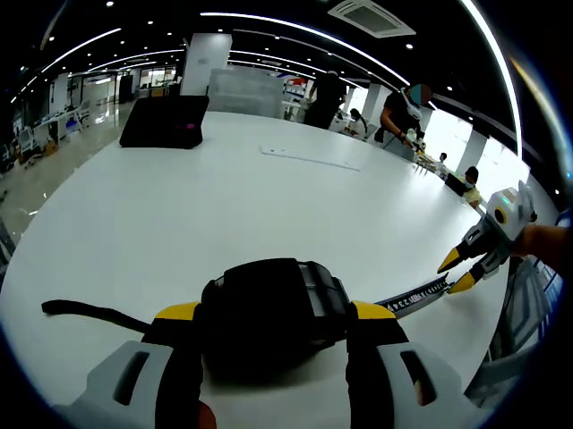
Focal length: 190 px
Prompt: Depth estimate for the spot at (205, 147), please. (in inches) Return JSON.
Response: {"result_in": 16.3}

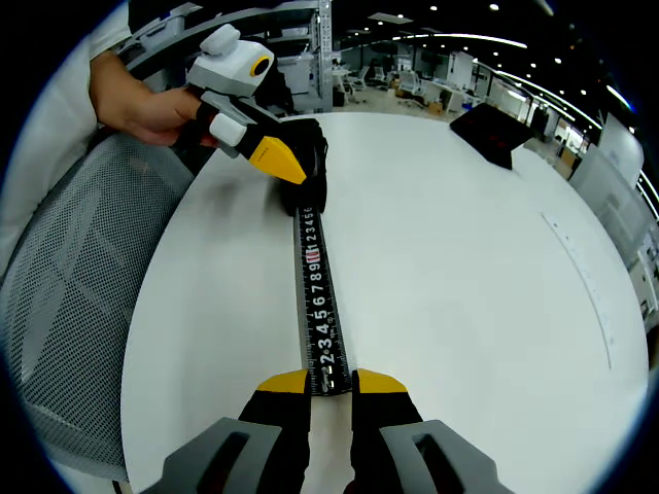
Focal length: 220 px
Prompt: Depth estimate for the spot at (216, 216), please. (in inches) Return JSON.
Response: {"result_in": 8.7}

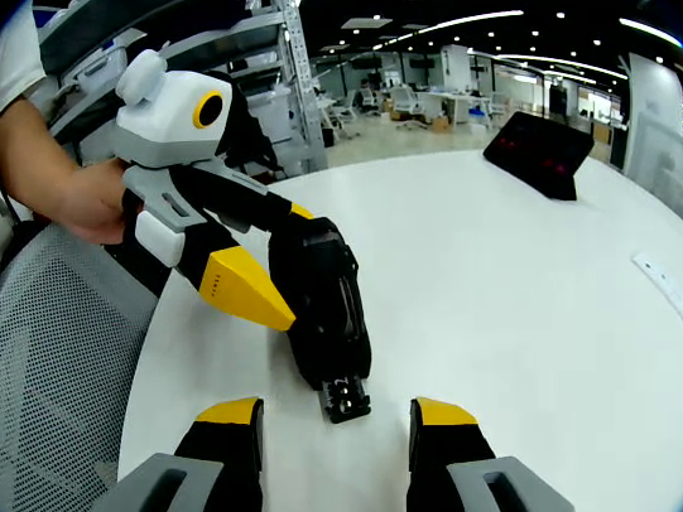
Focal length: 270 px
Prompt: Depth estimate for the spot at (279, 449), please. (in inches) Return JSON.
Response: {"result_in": 4.9}

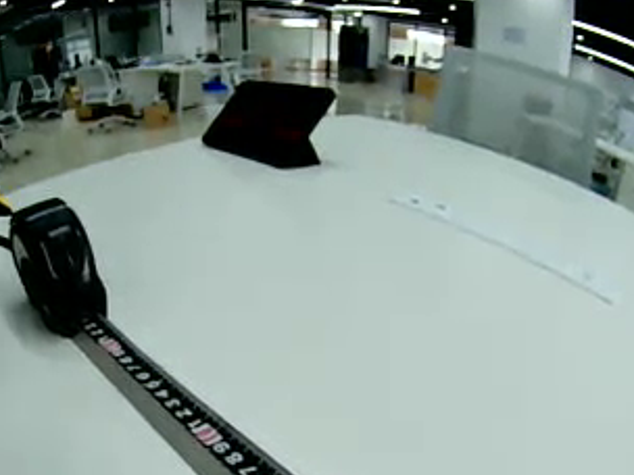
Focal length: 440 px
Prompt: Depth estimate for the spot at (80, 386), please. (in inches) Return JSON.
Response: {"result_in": 8.6}

